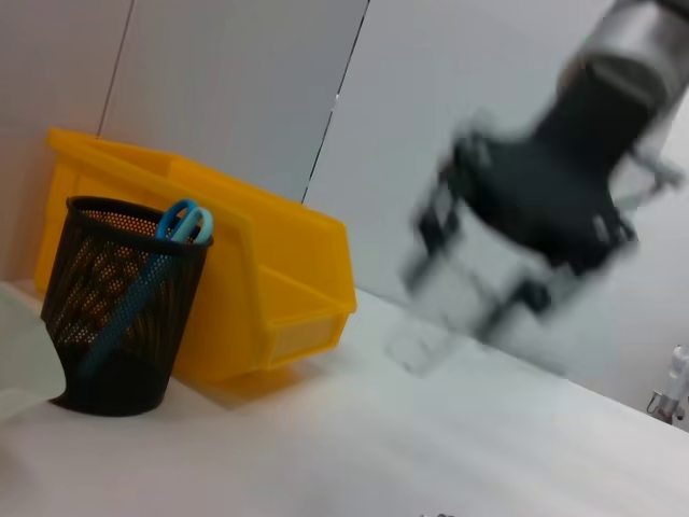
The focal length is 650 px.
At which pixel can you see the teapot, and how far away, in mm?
No teapot in this image.

